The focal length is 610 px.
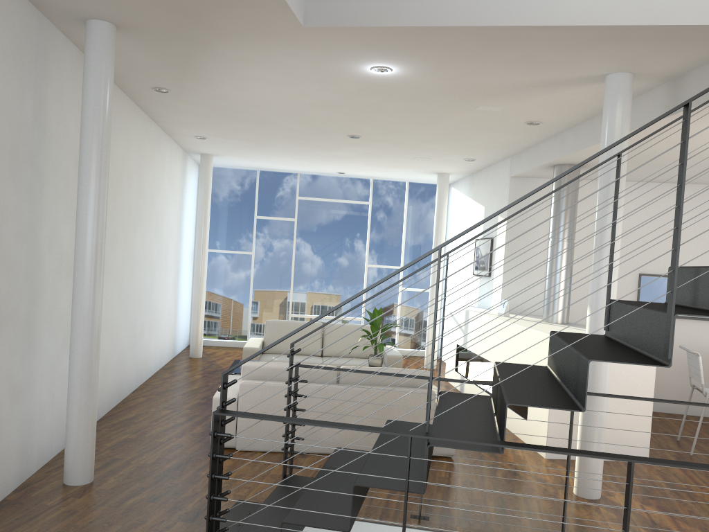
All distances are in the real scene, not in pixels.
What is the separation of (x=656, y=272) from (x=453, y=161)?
90.7 inches

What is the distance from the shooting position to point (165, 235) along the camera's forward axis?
6.31 meters

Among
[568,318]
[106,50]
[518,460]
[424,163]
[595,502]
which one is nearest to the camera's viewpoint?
[106,50]

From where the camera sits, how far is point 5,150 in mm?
2791

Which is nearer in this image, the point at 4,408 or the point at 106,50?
the point at 4,408

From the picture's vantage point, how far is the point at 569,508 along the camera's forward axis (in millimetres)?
3336

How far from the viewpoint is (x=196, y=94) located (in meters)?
4.49

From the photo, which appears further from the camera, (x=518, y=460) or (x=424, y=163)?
(x=424, y=163)

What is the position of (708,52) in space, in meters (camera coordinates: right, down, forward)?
(1.75, -1.13, 3.03)

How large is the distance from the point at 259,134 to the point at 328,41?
2.73 m

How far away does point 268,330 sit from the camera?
6.64 meters

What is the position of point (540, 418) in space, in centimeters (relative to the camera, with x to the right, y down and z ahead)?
(131, 96, 431)

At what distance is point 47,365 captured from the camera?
3.43 metres

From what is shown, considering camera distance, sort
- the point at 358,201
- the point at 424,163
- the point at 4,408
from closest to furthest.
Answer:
the point at 4,408, the point at 424,163, the point at 358,201

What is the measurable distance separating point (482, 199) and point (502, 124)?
2.22m

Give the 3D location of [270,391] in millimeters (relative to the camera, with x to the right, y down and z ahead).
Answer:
(-539, 702, 3933)

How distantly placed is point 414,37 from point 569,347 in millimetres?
1737

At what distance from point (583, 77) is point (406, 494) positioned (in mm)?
2672

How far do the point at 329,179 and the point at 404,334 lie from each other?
7.81ft

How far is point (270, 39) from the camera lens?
3.24m

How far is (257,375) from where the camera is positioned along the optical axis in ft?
13.1

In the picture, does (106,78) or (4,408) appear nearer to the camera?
(4,408)

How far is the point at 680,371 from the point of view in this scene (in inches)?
231
